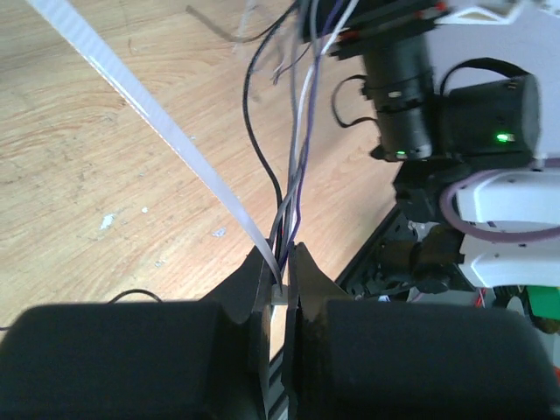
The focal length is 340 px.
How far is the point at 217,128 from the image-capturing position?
38.6 centimetres

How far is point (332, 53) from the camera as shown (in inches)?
11.45

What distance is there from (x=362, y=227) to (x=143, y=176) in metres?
0.34

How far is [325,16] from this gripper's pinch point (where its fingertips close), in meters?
0.20

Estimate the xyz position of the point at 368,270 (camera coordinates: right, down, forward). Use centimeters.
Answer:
(13.5, 9.2, 52.4)

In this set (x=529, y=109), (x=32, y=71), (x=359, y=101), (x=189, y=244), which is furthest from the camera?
(x=359, y=101)

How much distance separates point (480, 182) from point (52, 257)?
1.224 ft

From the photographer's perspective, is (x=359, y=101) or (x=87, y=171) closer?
(x=87, y=171)

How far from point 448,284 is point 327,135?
0.26 m

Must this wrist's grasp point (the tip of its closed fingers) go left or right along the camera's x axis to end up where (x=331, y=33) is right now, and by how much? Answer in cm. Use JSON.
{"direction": "right", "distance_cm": 4.5}

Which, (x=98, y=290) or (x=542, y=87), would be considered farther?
(x=542, y=87)

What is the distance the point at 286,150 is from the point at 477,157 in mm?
229

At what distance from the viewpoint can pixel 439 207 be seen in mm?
330

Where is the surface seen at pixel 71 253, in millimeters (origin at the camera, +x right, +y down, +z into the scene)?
(-181, 37, 294)

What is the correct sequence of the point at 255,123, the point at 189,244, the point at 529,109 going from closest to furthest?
the point at 529,109 → the point at 189,244 → the point at 255,123

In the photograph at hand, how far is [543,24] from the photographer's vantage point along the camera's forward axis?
1.639ft

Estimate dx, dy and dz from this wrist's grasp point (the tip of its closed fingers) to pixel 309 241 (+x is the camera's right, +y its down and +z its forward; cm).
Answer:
(4.6, 2.4, 31.8)

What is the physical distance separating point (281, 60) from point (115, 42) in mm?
204

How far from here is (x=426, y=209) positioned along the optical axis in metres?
0.34

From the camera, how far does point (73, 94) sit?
299 mm

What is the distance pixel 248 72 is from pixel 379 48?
0.18m

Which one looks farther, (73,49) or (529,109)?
(73,49)

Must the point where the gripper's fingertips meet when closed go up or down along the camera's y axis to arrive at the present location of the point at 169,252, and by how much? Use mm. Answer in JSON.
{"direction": "down", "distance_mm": 24}

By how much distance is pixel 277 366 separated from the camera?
42.3 cm

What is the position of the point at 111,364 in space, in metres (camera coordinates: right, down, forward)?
(-0.015, 0.014, 0.031)

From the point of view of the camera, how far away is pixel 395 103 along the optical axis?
0.29m

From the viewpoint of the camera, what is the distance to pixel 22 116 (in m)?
0.28
